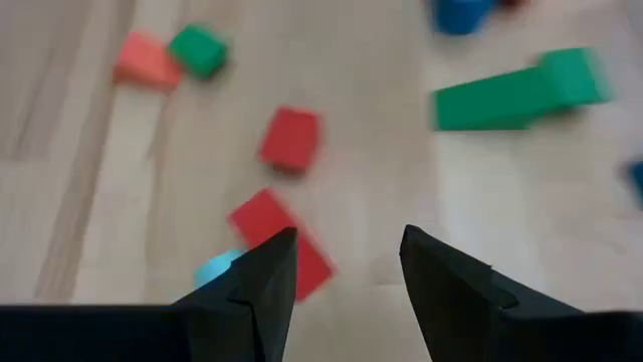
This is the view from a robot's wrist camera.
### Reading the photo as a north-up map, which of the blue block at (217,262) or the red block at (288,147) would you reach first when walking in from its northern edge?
the red block

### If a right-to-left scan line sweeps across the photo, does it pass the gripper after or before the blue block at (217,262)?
before

